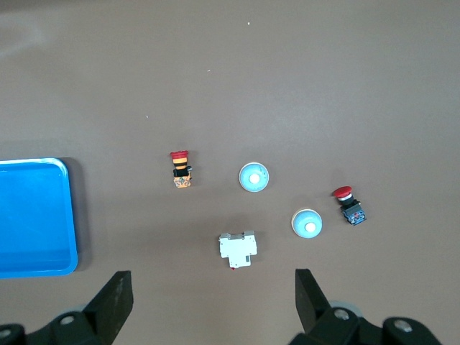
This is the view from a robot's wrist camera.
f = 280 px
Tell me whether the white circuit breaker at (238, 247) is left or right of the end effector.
right

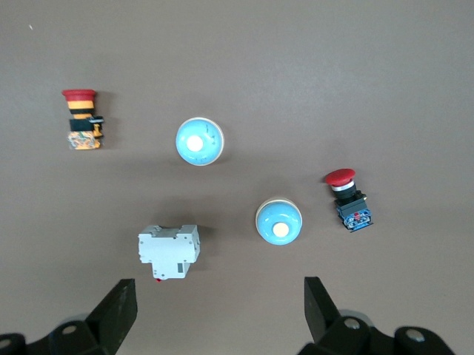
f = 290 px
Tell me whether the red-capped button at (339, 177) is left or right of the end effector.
right

